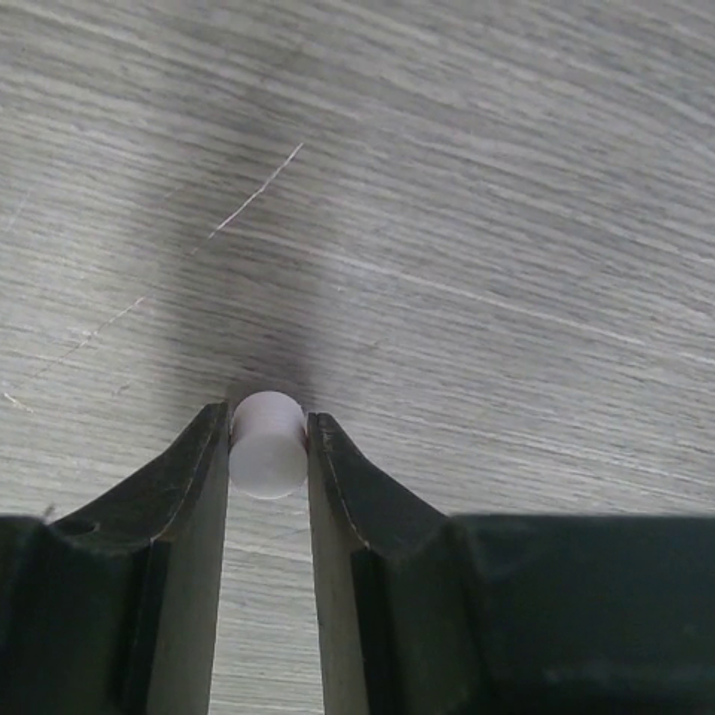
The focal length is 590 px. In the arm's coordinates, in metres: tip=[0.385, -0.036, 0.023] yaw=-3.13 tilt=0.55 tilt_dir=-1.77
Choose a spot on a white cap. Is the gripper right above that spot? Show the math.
White cap: at (267, 453)
Where the gripper would land: (266, 427)
Error right in the image ≈ -0.001 m
Error up in the image ≈ -0.001 m
Image right, in the arm's axes = (cos(yaw), sin(yaw)) = (cos(-3.13), sin(-3.13)) = (-1.000, -0.012)
Image up, in the arm's axes = (-sin(yaw), cos(yaw)) = (0.012, -1.000)
Move = error right × image right + error up × image up = -0.001 × (-1.000, -0.012) + (-0.001) × (0.012, -1.000) = (0.001, 0.001) m
Target = tip + move = (0.385, -0.036) + (0.001, 0.001) = (0.386, -0.035) m
Length of the move = √(0.001² + 0.001²) = 0.001 m
Lined up (within 0.02 m)? 0.001 < 0.02, so yes
